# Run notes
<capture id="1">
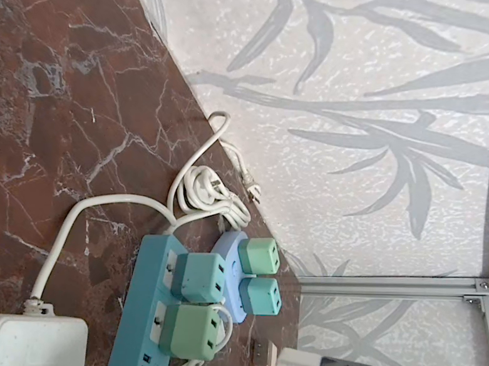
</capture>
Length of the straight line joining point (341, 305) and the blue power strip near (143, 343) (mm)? 716mm
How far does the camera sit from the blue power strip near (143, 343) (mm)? 352mm
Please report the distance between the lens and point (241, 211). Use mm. 609mm
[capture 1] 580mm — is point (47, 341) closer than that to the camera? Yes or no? yes
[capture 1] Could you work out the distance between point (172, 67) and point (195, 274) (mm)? 241mm
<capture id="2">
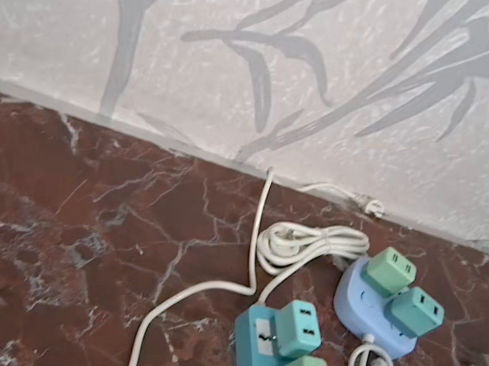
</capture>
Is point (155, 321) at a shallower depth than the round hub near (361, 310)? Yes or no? yes
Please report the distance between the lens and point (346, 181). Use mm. 692mm
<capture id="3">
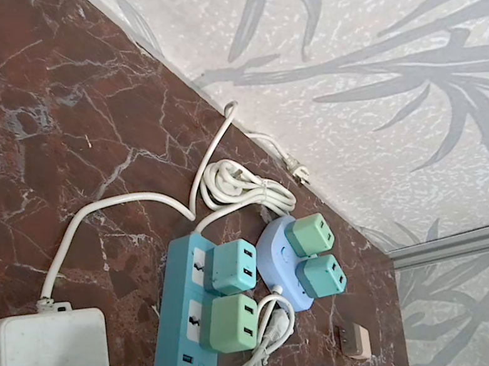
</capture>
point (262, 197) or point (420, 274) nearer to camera point (262, 197)
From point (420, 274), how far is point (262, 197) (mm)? 540mm
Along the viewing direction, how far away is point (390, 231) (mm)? 904mm
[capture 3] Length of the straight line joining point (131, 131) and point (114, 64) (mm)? 73mm
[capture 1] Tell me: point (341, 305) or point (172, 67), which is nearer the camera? point (172, 67)
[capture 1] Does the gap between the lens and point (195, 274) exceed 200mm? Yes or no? yes
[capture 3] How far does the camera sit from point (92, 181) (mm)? 372mm
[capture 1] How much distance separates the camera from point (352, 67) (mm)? 553mm
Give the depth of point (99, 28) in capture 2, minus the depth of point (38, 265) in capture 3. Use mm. 172mm
